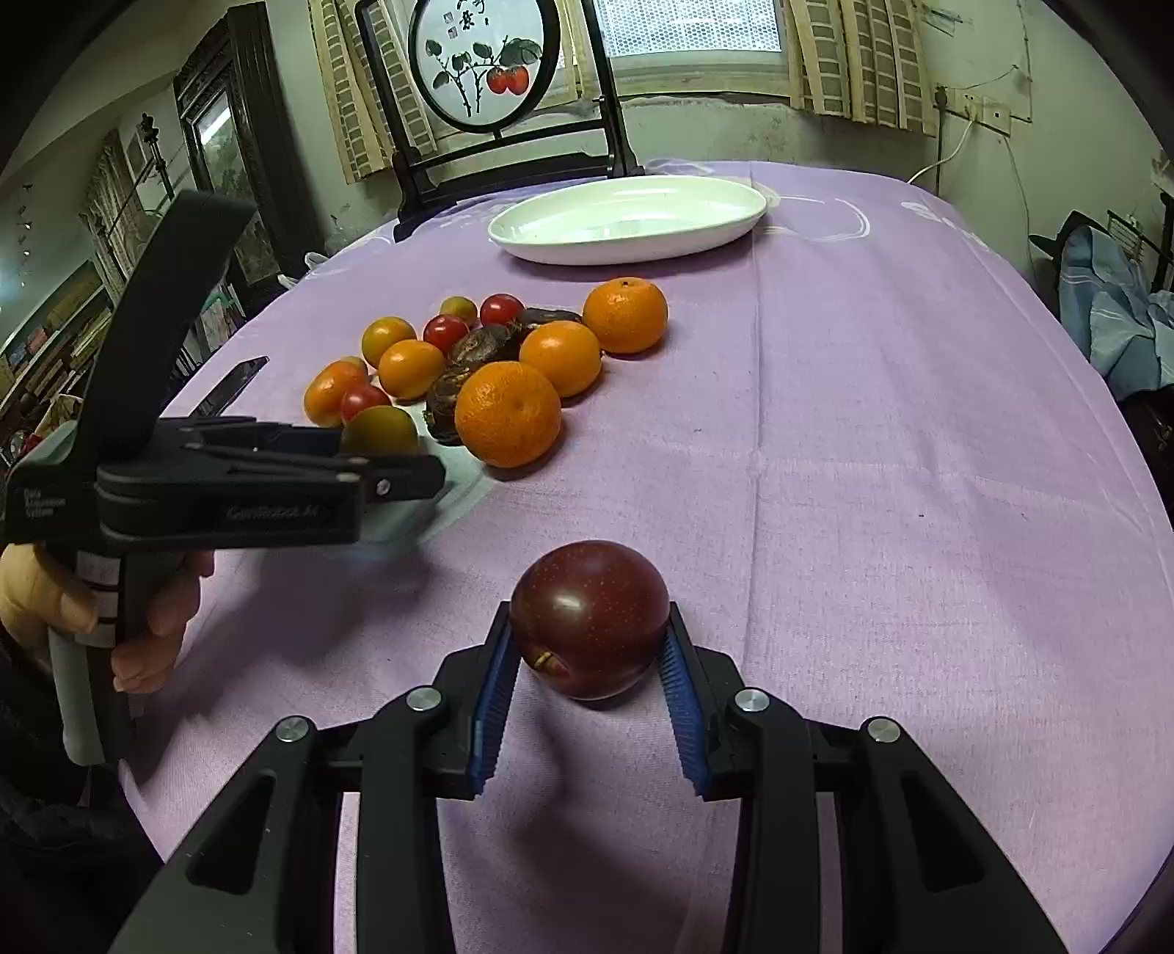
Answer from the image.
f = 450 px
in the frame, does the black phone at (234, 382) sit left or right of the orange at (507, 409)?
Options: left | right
left
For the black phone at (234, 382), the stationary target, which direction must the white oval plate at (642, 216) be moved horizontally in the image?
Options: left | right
left
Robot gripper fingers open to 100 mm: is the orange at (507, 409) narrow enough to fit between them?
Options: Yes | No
Yes
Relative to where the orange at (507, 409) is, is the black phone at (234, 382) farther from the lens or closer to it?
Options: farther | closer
farther
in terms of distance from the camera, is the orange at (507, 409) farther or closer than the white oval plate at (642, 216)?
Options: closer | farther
closer
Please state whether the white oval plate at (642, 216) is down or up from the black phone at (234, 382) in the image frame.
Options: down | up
up
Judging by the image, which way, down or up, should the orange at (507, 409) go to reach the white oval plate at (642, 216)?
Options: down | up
up
